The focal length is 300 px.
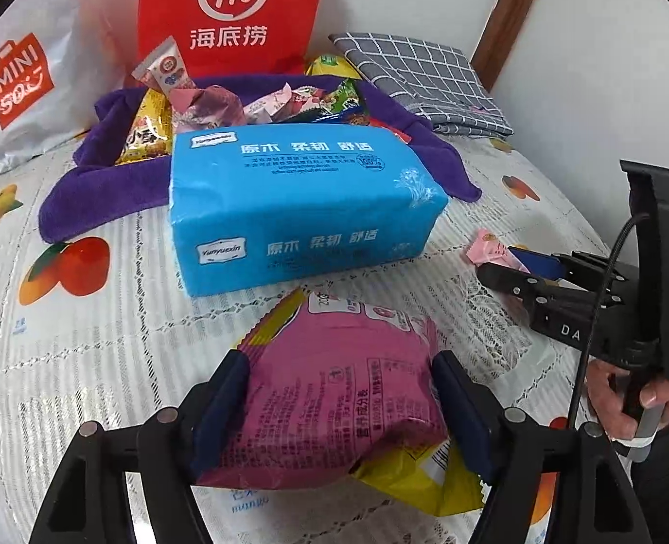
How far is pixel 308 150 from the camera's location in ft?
0.509

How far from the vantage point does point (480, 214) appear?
0.268 m

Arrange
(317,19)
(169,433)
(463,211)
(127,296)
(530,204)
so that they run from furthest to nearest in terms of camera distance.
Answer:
1. (317,19)
2. (530,204)
3. (463,211)
4. (127,296)
5. (169,433)

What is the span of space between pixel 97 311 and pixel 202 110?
5.81 inches

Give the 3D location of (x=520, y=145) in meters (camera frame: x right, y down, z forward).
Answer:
(0.437, -0.301, 0.559)

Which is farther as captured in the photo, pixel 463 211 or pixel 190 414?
pixel 463 211

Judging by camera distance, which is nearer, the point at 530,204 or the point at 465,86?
the point at 530,204

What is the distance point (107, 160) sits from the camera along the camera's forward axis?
181mm

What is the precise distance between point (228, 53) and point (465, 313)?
0.384 metres

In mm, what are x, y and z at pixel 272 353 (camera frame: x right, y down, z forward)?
(-23, 30, 107)

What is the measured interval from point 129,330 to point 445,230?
239mm

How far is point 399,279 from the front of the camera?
19.1 centimetres

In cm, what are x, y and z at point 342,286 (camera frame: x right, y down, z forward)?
(0.4, 0.9, 17.8)

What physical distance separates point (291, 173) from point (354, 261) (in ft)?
0.219

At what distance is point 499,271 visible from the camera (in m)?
0.190

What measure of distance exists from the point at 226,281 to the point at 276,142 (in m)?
0.081

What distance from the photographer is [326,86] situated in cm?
34.9

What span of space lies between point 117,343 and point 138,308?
24 mm

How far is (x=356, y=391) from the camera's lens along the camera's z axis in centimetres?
8.9

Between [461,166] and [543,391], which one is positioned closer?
[543,391]

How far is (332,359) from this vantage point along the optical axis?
0.101 metres

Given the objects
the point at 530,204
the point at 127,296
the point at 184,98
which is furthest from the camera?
the point at 530,204

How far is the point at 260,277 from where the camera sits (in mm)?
159
